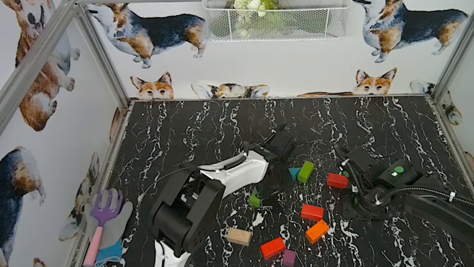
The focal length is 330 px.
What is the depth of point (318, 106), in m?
1.225
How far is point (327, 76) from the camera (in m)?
1.235
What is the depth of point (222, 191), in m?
0.555
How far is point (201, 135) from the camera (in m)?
1.144
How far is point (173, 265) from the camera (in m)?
0.568
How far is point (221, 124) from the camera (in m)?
1.169
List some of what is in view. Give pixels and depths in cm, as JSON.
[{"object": "red block small", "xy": [336, 181], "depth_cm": 99.3}, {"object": "purple cube block", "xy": [290, 256], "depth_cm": 86.2}, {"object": "orange block", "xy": [318, 231], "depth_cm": 88.8}, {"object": "red block", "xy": [271, 249], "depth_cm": 85.6}, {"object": "red block", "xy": [309, 212], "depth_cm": 92.3}, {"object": "natural wood block", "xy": [240, 237], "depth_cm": 87.7}]
